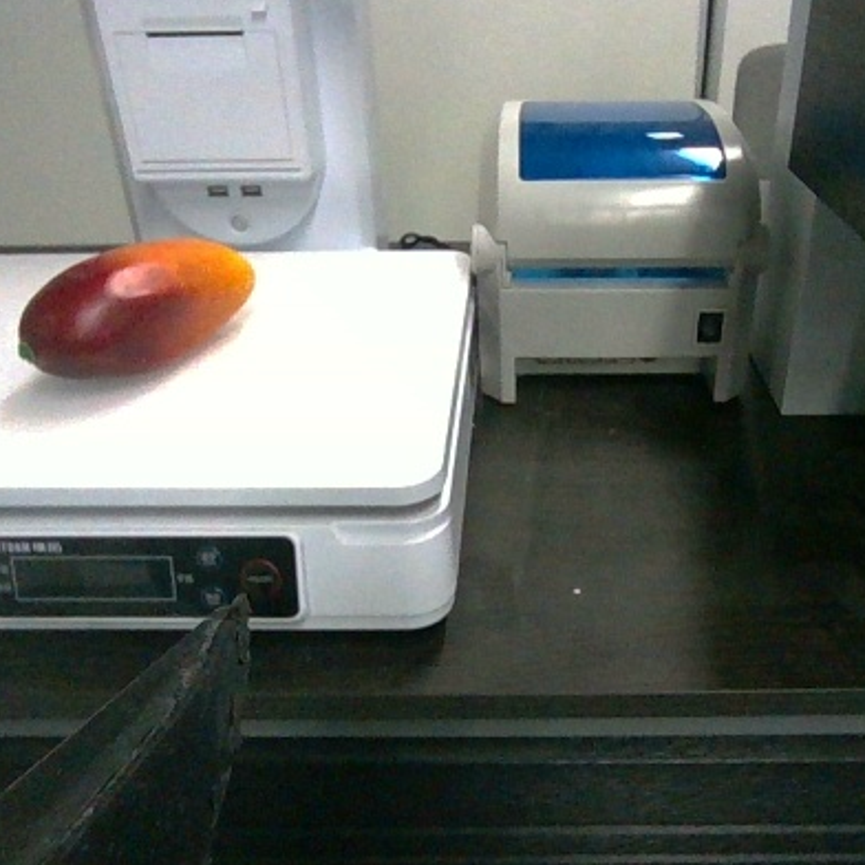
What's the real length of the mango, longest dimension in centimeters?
10.9 cm.
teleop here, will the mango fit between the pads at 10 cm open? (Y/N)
Y.
